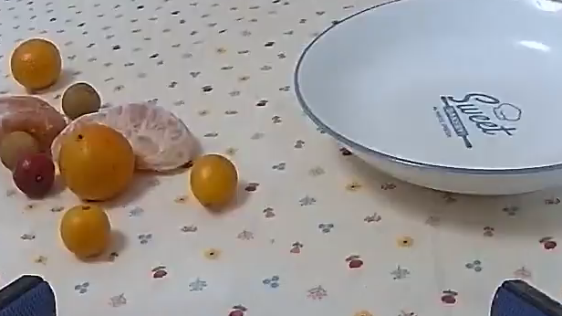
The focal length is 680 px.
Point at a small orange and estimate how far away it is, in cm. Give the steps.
Location: (95, 158)
Opposite edges: (58, 162), (134, 162)
Span in the image = 134 − 58 = 76 px
Physical span ≈ 4.1 cm
Distance from the camera = focal length × physical span / span in the image = 680 × 4.1 / 76 = 36.7 cm
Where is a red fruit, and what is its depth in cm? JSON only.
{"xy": [34, 174], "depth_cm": 36.4}
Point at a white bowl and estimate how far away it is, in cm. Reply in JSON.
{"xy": [460, 92], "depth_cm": 39.4}
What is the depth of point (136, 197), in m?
0.36
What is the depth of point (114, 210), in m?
0.35
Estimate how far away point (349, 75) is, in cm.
40.1
